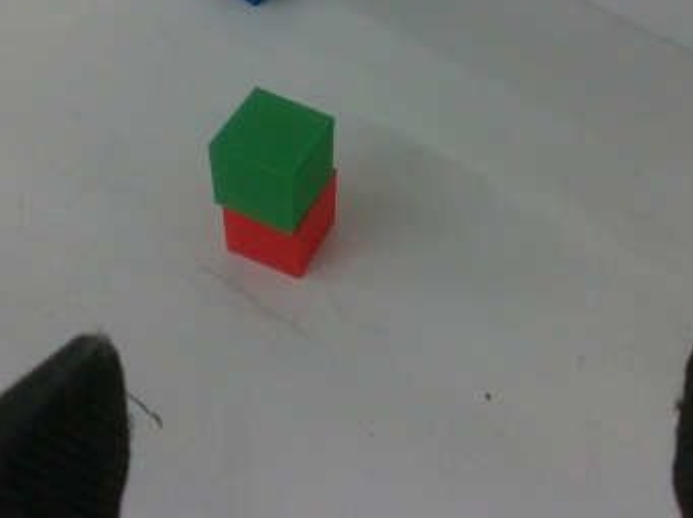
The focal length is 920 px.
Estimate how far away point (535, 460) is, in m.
0.494
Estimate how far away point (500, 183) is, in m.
0.621
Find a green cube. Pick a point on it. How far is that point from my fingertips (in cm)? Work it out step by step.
Where the fingertips would meet: at (409, 395), depth ≈ 11.9 cm
Green cube: at (273, 143), depth ≈ 49.1 cm
Forward = object depth - fingertip depth = 49.1 - 11.9 = 37.2 cm
Right of the fingertips ≈ -5.2 cm
Down from the fingertips ≈ -3.6 cm
Straight-line distance = √(forward² + right² + down²) = √(37.2² + (-5.2)² + (-3.6)²) = 37.7 cm
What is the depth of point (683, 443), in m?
0.117
